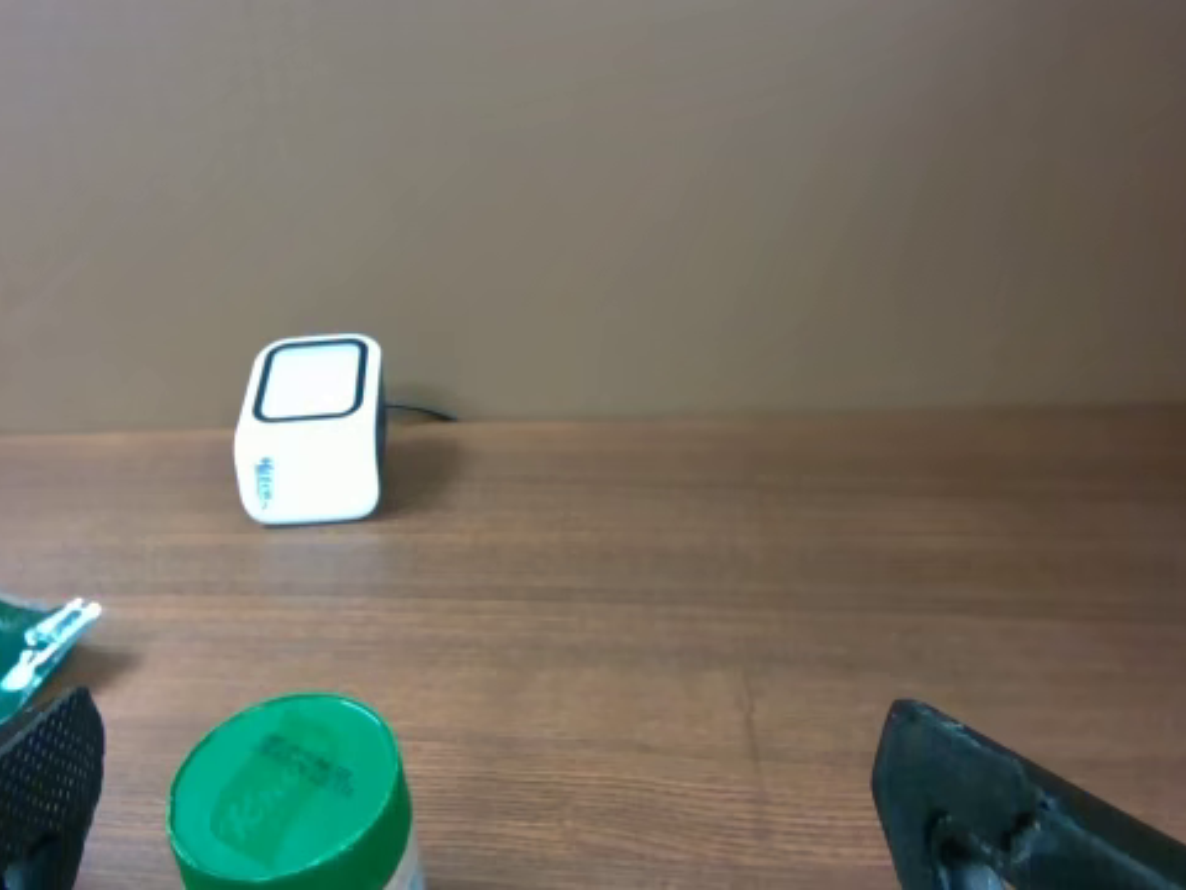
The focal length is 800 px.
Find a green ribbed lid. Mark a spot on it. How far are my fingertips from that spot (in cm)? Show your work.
Where the fingertips would meet: pixel (487, 737), depth ≈ 9.5 cm
Green ribbed lid: pixel (290, 814), depth ≈ 21.3 cm
Forward = object depth - fingertip depth = 21.3 - 9.5 = 11.8 cm
Right of the fingertips ≈ -5.3 cm
Down from the fingertips ≈ 6.4 cm
Straight-line distance = sqrt(forward^2 + right^2 + down^2) = sqrt(11.8^2 + (-5.3)^2 + 6.4^2) = 14.4 cm
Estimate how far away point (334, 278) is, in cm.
60.5
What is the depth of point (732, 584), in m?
0.425
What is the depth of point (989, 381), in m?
0.592
